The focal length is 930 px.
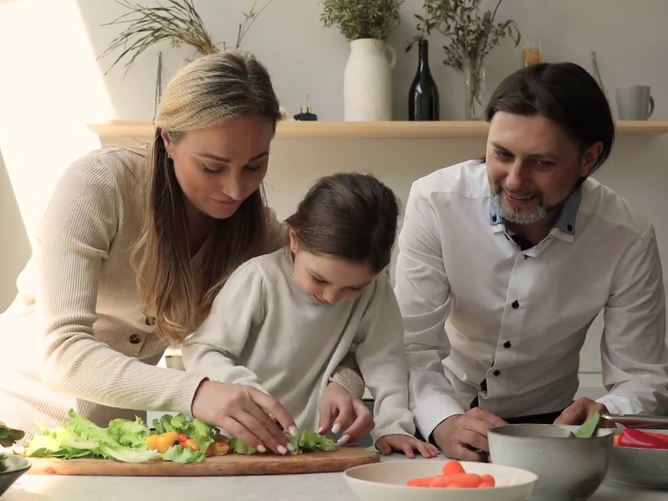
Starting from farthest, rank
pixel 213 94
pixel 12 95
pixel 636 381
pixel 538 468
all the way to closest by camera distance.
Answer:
pixel 12 95
pixel 636 381
pixel 213 94
pixel 538 468

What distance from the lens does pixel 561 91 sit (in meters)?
1.93

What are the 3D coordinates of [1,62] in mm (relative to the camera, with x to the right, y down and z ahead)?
(-1207, -680, 3306)

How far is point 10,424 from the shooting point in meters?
1.77

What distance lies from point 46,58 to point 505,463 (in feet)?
8.82

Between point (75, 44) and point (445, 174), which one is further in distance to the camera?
point (75, 44)

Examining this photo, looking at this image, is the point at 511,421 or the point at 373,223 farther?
the point at 511,421

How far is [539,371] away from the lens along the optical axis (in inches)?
85.1

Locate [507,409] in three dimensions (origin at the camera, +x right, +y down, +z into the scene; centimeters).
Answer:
(41, 37, 219)

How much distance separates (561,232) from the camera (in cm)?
207

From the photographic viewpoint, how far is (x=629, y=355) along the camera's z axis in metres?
2.14

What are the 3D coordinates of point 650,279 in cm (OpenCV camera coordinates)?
(71, 6, 212)

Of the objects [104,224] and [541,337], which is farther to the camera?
[541,337]

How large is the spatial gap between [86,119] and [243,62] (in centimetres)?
176

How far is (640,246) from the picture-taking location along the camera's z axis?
2.10m

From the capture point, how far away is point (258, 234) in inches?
73.9

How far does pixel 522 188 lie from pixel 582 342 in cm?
48

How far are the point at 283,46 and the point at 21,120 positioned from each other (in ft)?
3.23

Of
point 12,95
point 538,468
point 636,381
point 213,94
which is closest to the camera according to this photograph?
point 538,468

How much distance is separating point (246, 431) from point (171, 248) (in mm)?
450

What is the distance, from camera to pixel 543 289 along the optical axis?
2.08 m

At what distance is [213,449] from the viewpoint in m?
1.36

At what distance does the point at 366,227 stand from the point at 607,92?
6.42 feet
